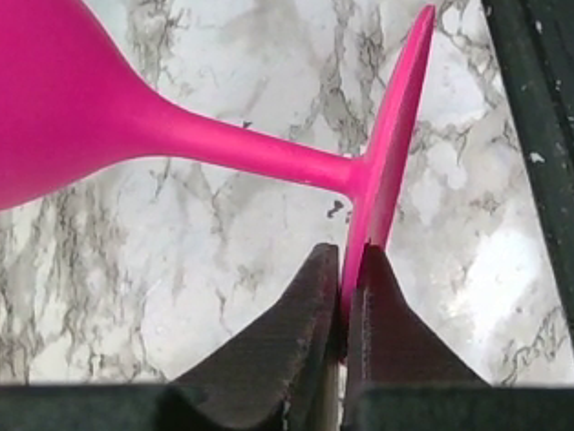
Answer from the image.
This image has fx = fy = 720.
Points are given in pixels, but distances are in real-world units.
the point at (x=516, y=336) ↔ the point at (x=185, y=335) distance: 162 mm.
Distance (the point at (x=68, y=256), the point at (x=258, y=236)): 121 mm.
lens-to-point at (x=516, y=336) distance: 287 mm.
